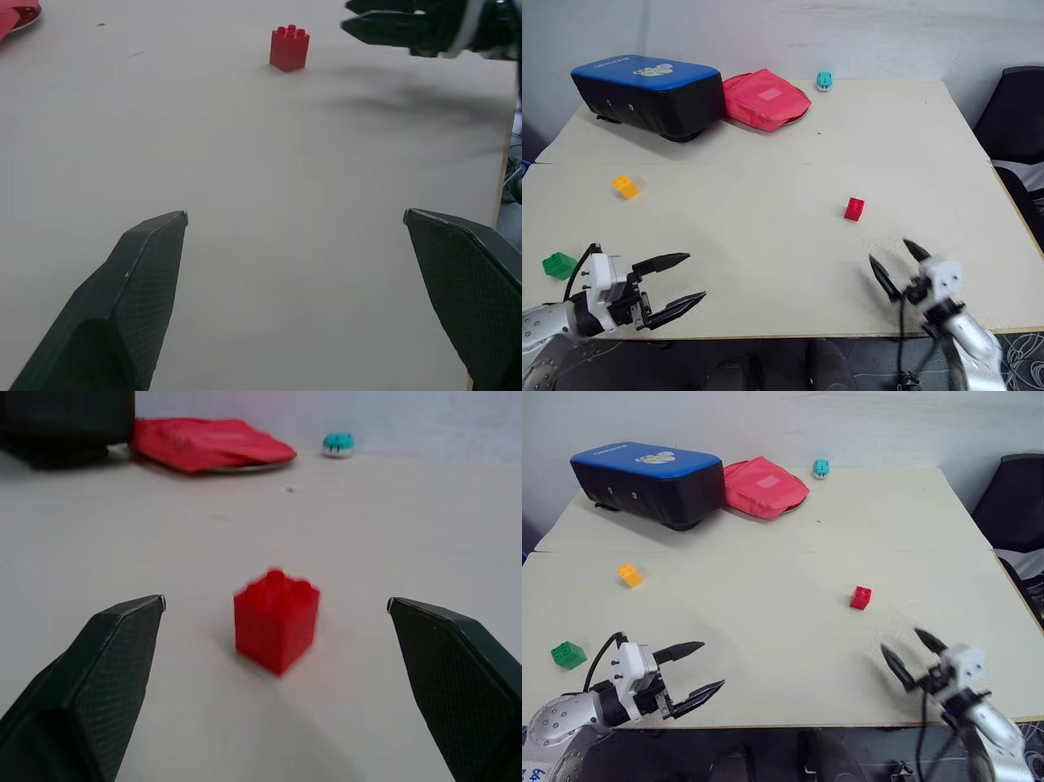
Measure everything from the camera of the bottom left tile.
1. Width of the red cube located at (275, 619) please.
2.0 in
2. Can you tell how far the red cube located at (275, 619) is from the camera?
5.9 in
